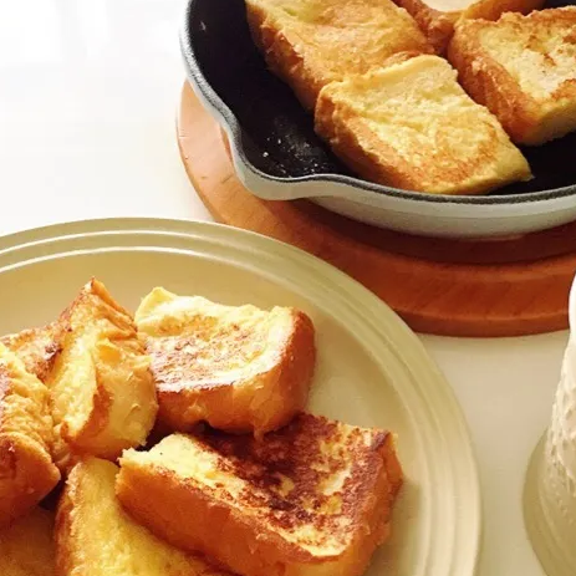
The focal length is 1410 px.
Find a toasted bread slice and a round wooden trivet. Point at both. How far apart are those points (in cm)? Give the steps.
Toasted bread slice: pixel (271, 500), depth ≈ 46.0 cm
Round wooden trivet: pixel (426, 264), depth ≈ 54.4 cm
Difference in the image plane ≈ 9.7 cm
Depth difference = 54.4 − 46.0 = 8.4 cm
Distance = √(difference in the image plane² + depth difference²) = √(9.7² + 8.4²) = 12.8 cm
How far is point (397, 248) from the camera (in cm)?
54.9
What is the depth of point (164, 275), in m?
0.528
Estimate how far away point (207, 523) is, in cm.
44.8
